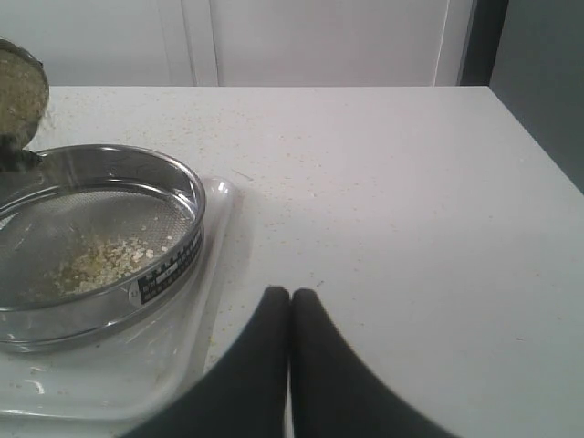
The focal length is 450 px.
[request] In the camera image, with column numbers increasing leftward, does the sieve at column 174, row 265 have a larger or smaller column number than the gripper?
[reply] larger
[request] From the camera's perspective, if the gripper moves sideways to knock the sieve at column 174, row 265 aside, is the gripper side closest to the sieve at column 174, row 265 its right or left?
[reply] left
